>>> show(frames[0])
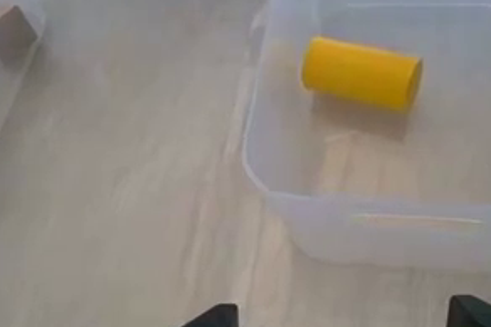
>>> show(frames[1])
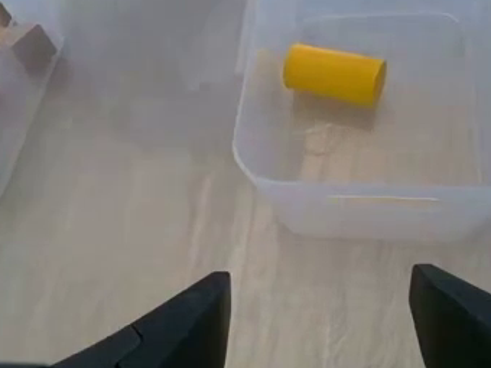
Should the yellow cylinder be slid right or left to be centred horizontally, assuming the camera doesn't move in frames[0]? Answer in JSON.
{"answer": "left"}

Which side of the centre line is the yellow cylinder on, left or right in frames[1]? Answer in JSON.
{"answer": "right"}

